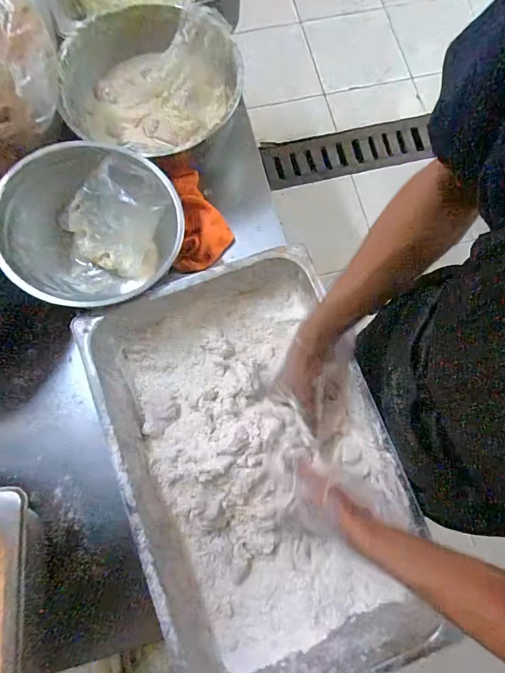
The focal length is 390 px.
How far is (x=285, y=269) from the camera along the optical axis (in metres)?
0.55

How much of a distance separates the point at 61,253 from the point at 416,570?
0.61m

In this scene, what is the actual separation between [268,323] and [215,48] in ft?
1.38

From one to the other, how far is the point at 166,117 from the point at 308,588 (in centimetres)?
73.3

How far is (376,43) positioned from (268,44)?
1.532ft

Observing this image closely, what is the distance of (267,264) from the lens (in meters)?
0.54

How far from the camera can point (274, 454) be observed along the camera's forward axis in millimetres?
494

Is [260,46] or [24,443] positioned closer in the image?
[24,443]

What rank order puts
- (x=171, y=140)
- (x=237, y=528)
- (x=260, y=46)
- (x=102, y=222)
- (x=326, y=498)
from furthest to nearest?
1. (x=260, y=46)
2. (x=171, y=140)
3. (x=102, y=222)
4. (x=237, y=528)
5. (x=326, y=498)

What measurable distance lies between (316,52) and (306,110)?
20.7 cm

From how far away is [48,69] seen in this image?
55.2cm

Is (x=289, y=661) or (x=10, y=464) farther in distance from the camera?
(x=10, y=464)

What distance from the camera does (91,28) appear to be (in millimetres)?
619

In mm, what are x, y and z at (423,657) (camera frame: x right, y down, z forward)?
(189, 356, 394)

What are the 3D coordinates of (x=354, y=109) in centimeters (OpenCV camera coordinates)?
(46.2, -101.1, 175.6)

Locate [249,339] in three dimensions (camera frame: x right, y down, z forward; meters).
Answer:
(-0.003, 0.007, 0.592)

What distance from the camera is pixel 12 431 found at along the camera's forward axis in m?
0.55

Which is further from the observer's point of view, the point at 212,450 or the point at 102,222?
the point at 102,222

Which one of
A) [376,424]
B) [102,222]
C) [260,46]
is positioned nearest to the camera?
[376,424]

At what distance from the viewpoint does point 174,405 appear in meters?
0.56

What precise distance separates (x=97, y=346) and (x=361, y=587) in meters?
0.47

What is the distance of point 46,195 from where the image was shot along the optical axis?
0.57 metres

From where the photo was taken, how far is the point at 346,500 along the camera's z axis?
1.377 ft
